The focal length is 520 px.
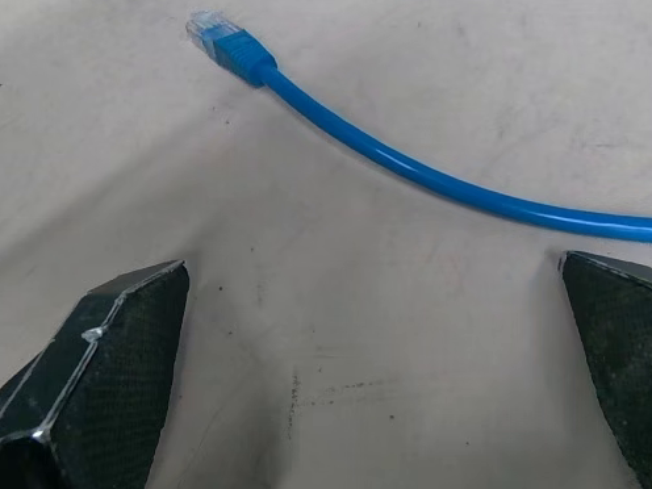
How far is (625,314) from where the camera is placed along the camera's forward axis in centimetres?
7.8

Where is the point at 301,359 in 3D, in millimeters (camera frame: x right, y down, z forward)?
(-5, 21, 98)

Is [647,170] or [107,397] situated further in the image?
[647,170]

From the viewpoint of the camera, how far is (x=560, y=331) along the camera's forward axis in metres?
0.096

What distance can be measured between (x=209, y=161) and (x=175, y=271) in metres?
0.043

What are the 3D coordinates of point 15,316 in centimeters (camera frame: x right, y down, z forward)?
(-6.6, 1.5, 10.9)

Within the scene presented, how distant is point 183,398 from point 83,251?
0.045 meters

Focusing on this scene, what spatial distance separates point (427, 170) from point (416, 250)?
0.064 feet

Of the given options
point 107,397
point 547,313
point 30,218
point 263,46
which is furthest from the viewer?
point 263,46

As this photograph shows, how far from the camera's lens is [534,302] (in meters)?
0.100

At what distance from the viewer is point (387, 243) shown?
0.359 feet

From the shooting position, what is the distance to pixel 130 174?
130mm

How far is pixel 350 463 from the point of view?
0.287 ft

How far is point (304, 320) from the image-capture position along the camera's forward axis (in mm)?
102

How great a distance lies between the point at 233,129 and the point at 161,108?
2.5cm

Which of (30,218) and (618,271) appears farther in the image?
(30,218)

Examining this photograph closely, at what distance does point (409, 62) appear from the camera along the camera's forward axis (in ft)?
0.460
